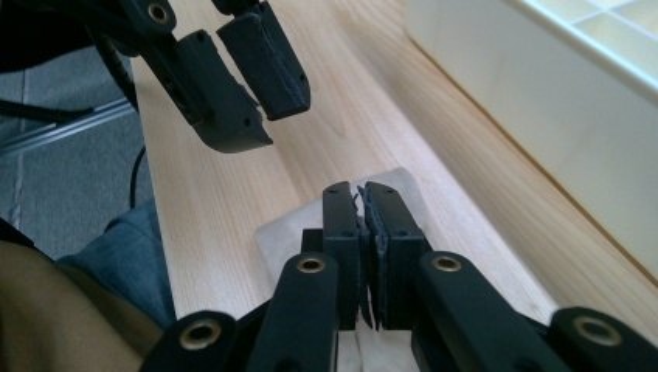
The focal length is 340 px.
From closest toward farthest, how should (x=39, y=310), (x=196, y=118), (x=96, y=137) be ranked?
(x=196, y=118) → (x=39, y=310) → (x=96, y=137)

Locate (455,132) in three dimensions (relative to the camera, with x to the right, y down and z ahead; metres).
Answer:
(0.080, -0.034, 0.212)

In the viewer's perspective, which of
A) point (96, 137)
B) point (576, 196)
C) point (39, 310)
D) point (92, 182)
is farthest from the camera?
point (96, 137)

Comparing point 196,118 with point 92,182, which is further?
point 92,182

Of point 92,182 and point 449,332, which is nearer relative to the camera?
point 449,332

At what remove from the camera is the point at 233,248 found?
187mm

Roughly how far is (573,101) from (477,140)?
6.2 centimetres

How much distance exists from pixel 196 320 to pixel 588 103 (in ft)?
0.550

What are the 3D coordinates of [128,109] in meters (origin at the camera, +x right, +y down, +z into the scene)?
(-0.691, -0.264, 1.156)

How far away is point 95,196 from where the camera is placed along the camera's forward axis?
98.7 cm

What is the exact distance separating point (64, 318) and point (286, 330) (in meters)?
0.227

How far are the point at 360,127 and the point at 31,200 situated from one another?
3.957 feet

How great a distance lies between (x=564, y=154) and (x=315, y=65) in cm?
17.4

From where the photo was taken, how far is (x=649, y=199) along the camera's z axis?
5.37 inches

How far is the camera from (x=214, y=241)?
0.628 ft

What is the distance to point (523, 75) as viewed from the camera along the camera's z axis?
0.168 m

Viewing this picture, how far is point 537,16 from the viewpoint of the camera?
0.145 m

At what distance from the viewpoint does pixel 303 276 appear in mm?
59

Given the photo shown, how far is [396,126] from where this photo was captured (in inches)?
8.65

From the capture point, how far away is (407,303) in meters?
0.069

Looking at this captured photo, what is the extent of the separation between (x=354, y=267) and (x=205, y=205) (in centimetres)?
15.8

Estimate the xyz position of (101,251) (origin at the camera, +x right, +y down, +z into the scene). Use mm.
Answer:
(-199, 58, 294)

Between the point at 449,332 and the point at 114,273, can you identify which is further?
the point at 114,273
